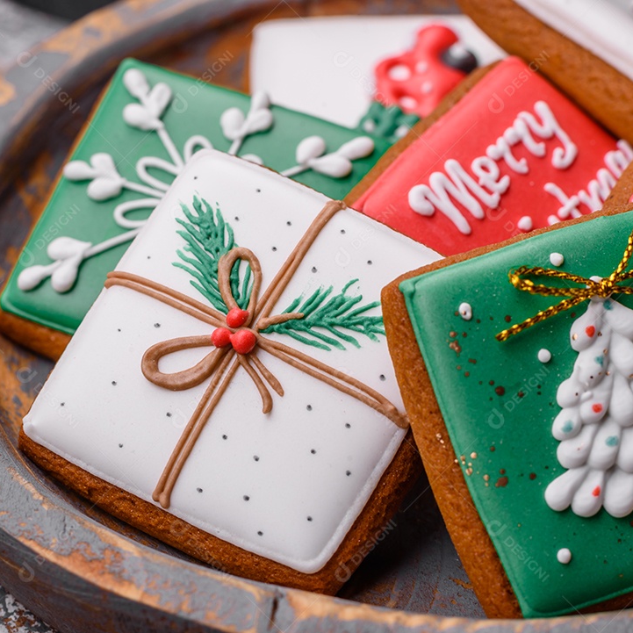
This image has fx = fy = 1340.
**Question:** How big is the white icing mistletoe branch along its longest side?
**Answer:** My estimate is 78 millimeters.

**Question:** How far does the white icing mistletoe branch lie from the point of view of this shot?
**Answer:** 278 millimeters or so.

